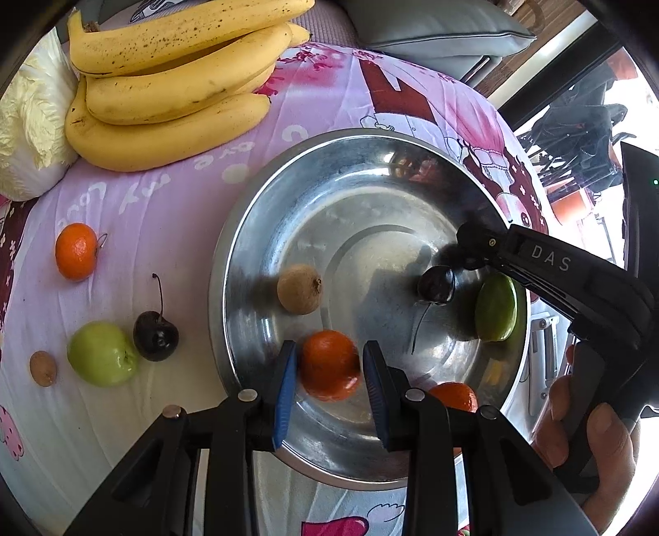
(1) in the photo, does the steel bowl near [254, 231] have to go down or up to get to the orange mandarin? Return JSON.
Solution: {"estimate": "down"}
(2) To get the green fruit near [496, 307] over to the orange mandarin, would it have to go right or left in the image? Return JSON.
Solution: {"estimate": "left"}
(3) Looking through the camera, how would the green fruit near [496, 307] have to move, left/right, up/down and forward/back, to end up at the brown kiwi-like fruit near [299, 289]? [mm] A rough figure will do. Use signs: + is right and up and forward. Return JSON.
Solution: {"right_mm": -141, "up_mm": 15, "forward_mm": -31}
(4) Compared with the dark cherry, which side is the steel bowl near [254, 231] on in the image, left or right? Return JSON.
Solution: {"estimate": "left"}
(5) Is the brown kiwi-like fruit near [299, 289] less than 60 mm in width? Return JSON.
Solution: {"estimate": true}
